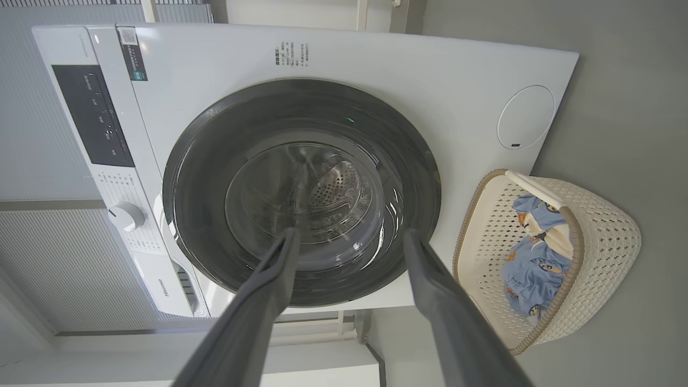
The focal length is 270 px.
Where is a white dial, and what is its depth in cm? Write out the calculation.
Location: (127, 216)
Endpoints: (118, 203), (135, 229)
Apparent span = √((135 - 118)² + (229 - 203)²) = 31 px
True span ≈ 5.3 cm
Distance from the camera = focal length × true span / apparent span = 270 × 5.3 / 31 = 46.2 cm
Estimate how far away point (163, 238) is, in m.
0.491
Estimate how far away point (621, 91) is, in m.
0.374
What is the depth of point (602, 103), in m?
0.403
